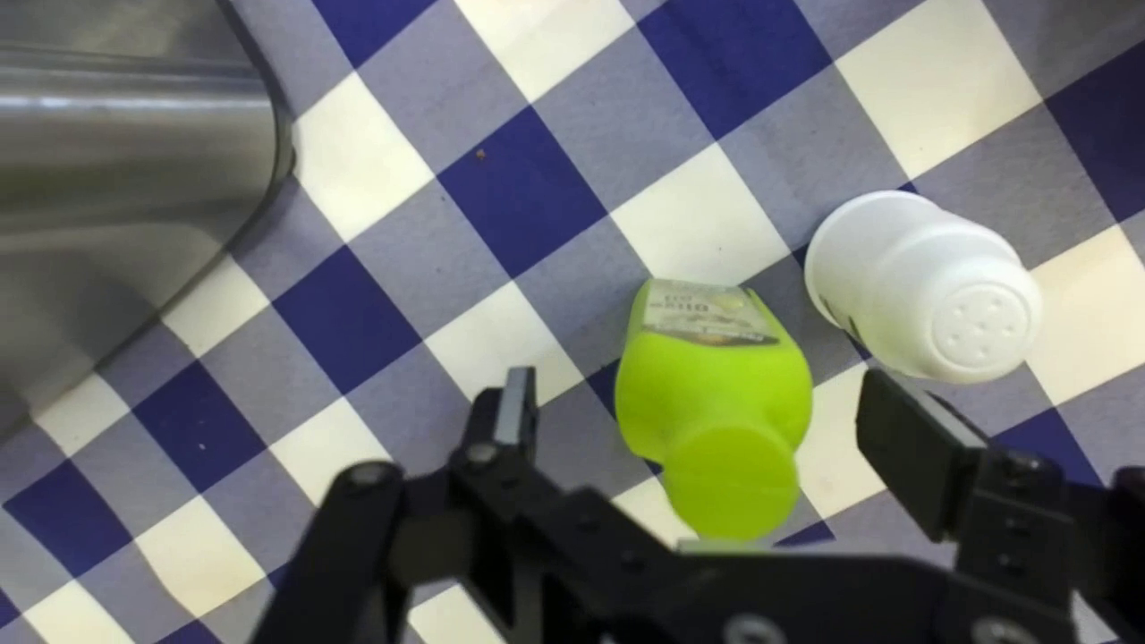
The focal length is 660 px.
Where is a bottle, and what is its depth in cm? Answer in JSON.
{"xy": [715, 394], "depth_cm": 12.7}
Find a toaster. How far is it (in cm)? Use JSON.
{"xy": [133, 179], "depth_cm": 16.6}
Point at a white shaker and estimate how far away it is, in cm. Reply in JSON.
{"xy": [926, 286], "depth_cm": 14.6}
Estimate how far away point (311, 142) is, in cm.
22.9
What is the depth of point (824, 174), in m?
0.206
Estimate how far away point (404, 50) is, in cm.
21.6
